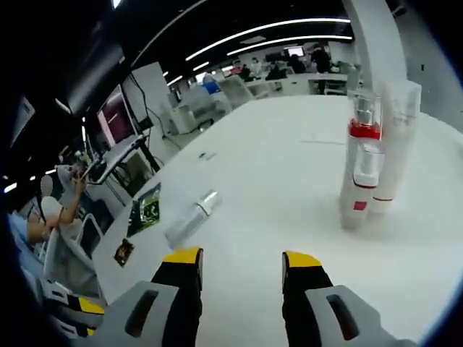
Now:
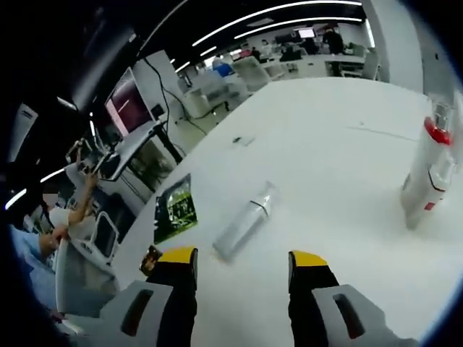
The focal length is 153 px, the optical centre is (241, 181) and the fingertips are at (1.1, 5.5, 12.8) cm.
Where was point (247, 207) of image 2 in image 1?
[192, 208]
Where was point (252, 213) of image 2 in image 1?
[193, 211]
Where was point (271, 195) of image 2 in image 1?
[211, 198]
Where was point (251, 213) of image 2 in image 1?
[192, 211]
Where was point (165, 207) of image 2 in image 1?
[138, 209]
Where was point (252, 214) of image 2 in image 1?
[193, 212]
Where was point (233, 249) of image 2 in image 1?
[177, 239]
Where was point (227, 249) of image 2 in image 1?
[173, 238]
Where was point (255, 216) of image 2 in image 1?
[195, 213]
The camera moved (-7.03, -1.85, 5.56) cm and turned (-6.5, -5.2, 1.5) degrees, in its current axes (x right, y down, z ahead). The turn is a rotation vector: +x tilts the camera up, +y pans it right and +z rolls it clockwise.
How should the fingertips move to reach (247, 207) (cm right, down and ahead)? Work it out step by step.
Same point in image 1: (192, 208)
Lens distortion: too large to triangulate
Depth ≈ 20.3 cm
Right of the camera ≈ 0.8 cm
Down from the camera ≈ 3.6 cm
From the fingertips = (right, down, depth) - fingertips = (0.8, 3.6, 20.3) - (1.1, 5.5, 12.8) = (-0.3, -1.9, 7.5) cm
Between the fingers? no
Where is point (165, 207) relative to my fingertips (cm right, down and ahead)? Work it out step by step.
Same point in image 1: (138, 209)
Lens distortion: too large to triangulate
Depth ≈ 31.8 cm
Right of the camera ≈ -17.6 cm
Down from the camera ≈ 6.1 cm
From the fingertips = (right, down, depth) - fingertips = (-17.6, 6.1, 31.8) - (1.1, 5.5, 12.8) = (-18.7, 0.6, 19.0) cm
Between the fingers? no
